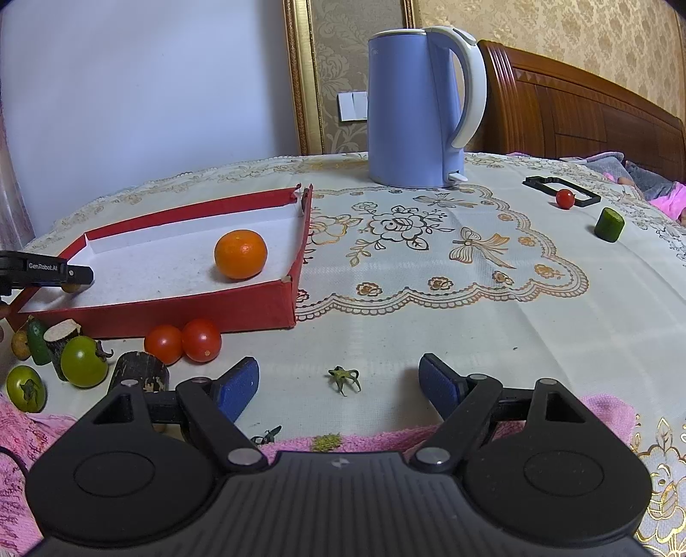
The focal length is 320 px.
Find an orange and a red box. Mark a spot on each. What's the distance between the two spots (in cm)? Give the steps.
Orange: pixel (239, 250), depth ≈ 23.5 cm
Red box: pixel (144, 244), depth ≈ 33.6 cm
Offset in the image plane ≈ 16.4 cm
Depth offset = 33.6 - 23.5 = 10.1 cm
Distance = sqrt(offset in the image plane^2 + depth offset^2) = sqrt(16.4^2 + 10.1^2) = 19.3 cm
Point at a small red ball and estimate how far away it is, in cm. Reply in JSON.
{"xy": [565, 198], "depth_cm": 32.7}
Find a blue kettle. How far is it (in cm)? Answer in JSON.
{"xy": [418, 132], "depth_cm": 37.5}
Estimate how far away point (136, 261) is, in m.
0.30
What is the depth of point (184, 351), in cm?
17.3
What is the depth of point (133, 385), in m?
0.08
